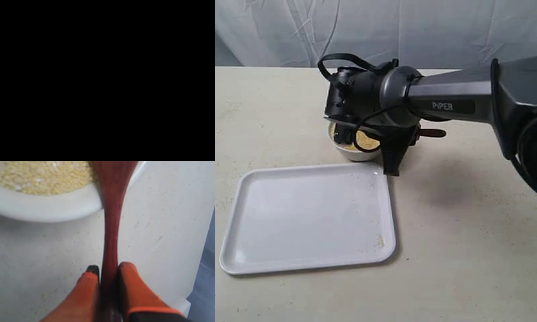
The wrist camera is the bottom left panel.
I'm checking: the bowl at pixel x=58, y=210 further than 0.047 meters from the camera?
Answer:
Yes
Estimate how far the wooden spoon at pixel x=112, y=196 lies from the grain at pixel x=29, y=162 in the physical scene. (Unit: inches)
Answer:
1.7 inches
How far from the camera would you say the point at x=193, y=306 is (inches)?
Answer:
35.3 inches
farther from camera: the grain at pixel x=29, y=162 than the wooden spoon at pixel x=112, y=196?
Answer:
No
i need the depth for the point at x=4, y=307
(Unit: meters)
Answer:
0.174 meters
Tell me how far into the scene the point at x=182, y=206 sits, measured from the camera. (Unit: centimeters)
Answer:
31.9 centimeters
